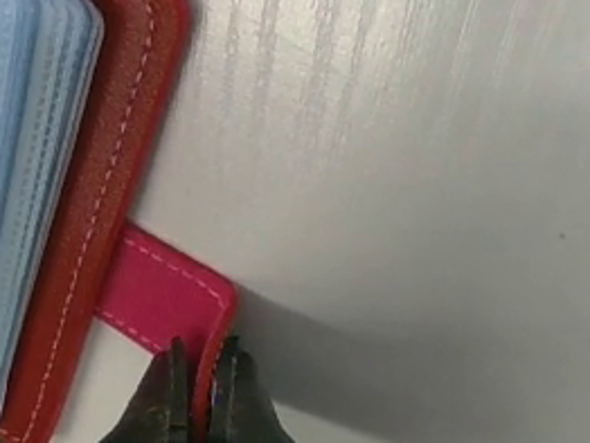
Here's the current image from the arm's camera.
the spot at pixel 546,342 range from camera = 5 in
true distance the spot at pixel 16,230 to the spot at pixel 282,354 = 2 in
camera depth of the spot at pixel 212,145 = 5 in
